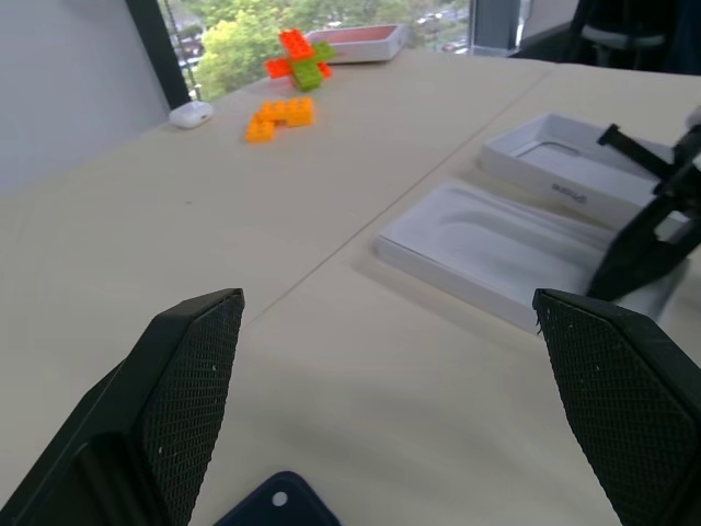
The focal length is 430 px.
**Question:** What's the 3D distance the point at x=642, y=387 to the point at x=392, y=196? Use centimeters. A rough figure will do. Digits only.
**Answer:** 32

**Question:** For this image, determine the depth of the point at x=152, y=42. Use centimeters. A rough figure will do. Digits only.
**Answer:** 75

**Question:** Which sits further from the lens, the point at x=244, y=118 or the point at x=392, y=196?
**Answer:** point at x=244, y=118

**Question:** Given 5cm, is the point at x=560, y=377 nearer the camera than that? Reply YES or NO.
**Answer:** NO

**Question:** How far does the camera sit from the point at x=642, y=387? Use centimeters. A rough figure will do. Digits only.
**Answer:** 7

**Question:** Verify: the point at x=273, y=105 has smaller depth from the camera than the point at x=146, y=332. Reply YES or NO.
**Answer:** NO

